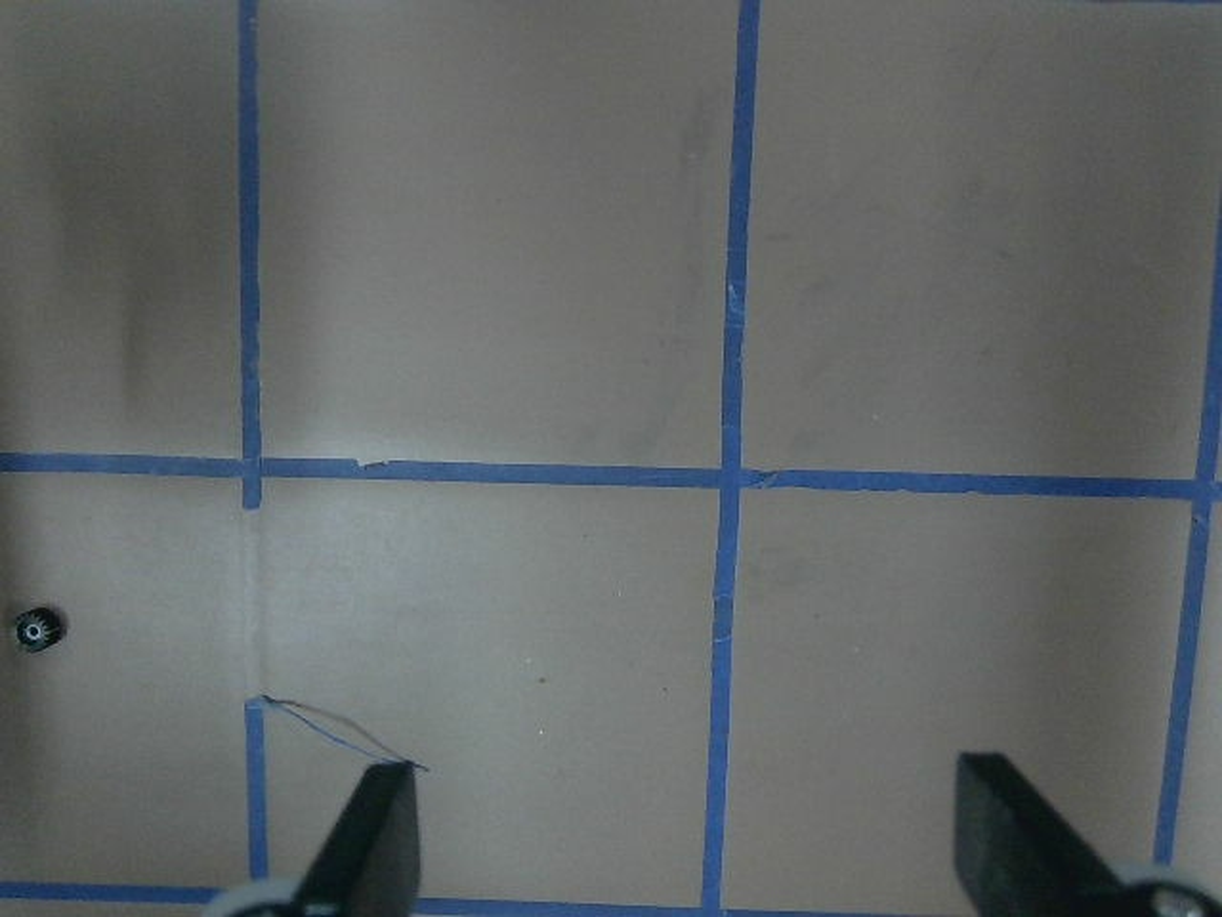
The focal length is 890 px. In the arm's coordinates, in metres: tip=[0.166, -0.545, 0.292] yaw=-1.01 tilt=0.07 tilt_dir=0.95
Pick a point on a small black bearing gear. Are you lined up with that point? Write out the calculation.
Small black bearing gear: at (41, 629)
Where the gripper would land: (655, 543)
Error right in the picture ≈ -0.323 m
Error up in the picture ≈ -0.038 m
Picture right, in the arm's axes = (cos(yaw), sin(yaw)) = (cos(-1.01), sin(-1.01)) = (0.532, -0.847)
Picture up, in the arm's axes = (-sin(yaw), cos(yaw)) = (0.847, 0.532)
Move = error right * picture right + error up * picture up = -0.323 * (0.532, -0.847) + (-0.038) * (0.847, 0.532) = (-0.204, 0.253) m
Goal = tip + move = (0.166, -0.545) + (-0.204, 0.253) = (-0.038, -0.292) m
Distance to move = sqrt((-0.204)^2 + 0.253^2) = 0.325 m
Lined up (within 0.02 m)? 0.325 >= 0.02, so no
